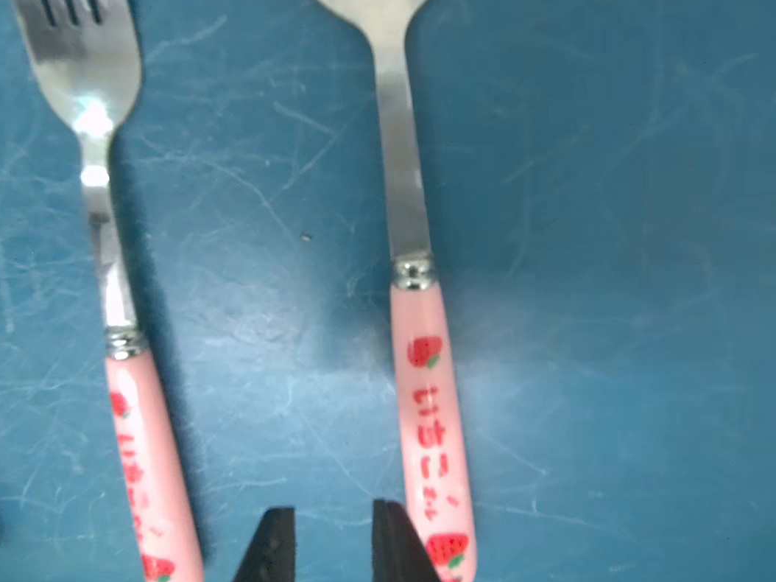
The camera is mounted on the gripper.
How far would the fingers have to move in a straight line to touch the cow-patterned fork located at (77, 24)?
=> Approximately 4.2 in.
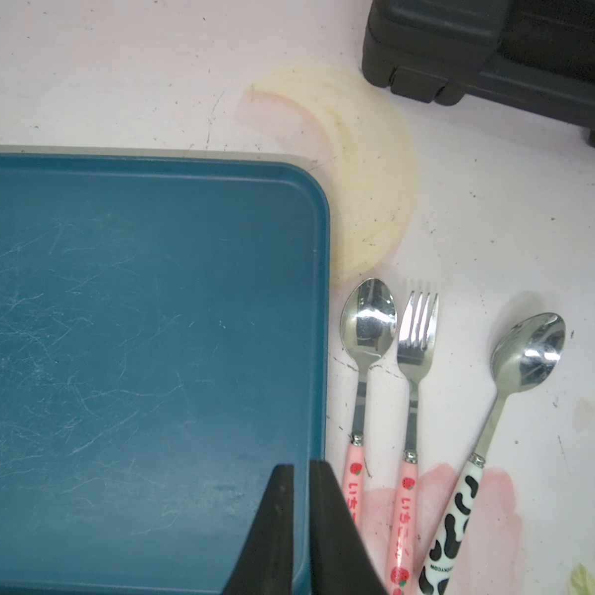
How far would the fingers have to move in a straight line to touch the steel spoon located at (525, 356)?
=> Approximately 7.2 in.
